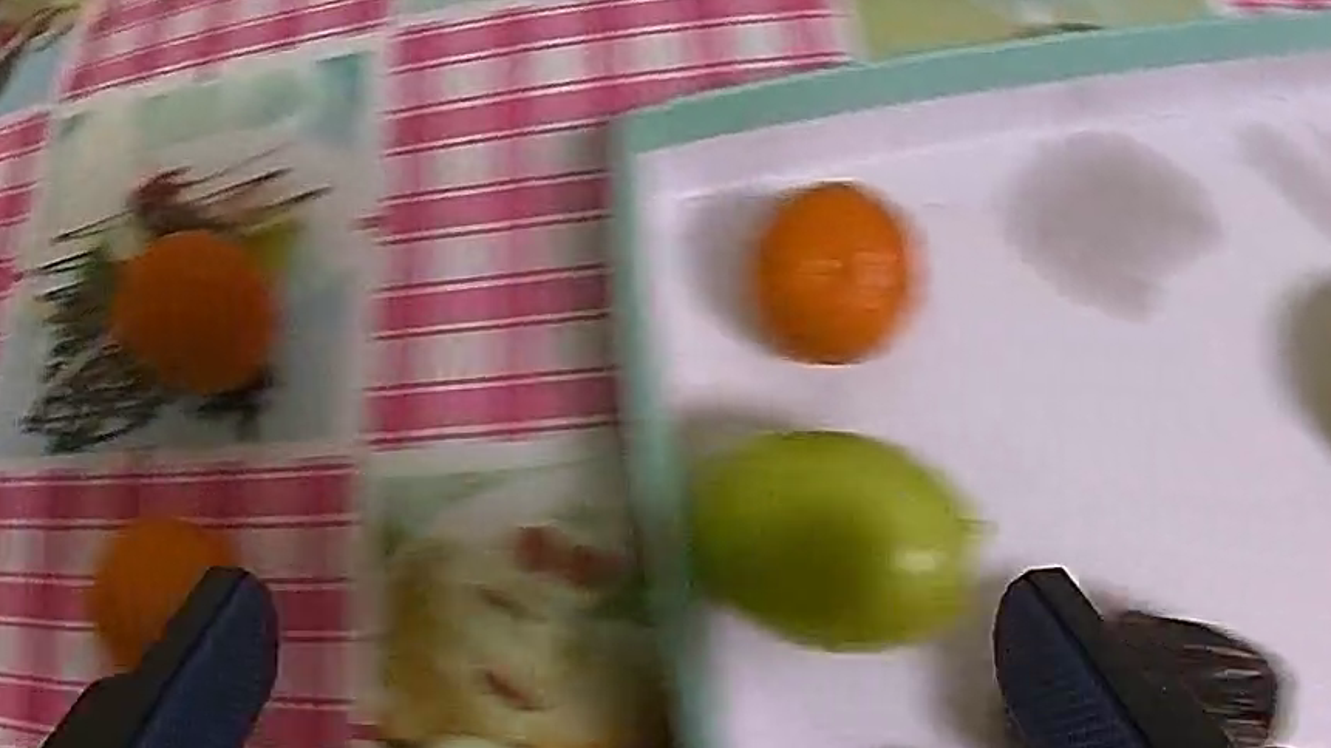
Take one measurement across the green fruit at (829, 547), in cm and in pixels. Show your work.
True size ~ 3.7 cm
Opposite edges: (814, 645), (847, 434)
Apparent size = sqrt((847 - 814)**2 + (645 - 434)**2) = 214 px
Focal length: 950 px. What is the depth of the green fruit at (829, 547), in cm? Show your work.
Depth = focal length * true size / apparent size = 950 * 3.7 / 214 = 16.4 cm
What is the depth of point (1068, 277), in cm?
20.4
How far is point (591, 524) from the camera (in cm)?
19.6
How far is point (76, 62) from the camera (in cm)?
28.3
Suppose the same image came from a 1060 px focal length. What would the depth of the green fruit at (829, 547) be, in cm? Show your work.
Depth = focal length * true size / apparent size = 1060 * 3.7 / 214 = 18.3 cm
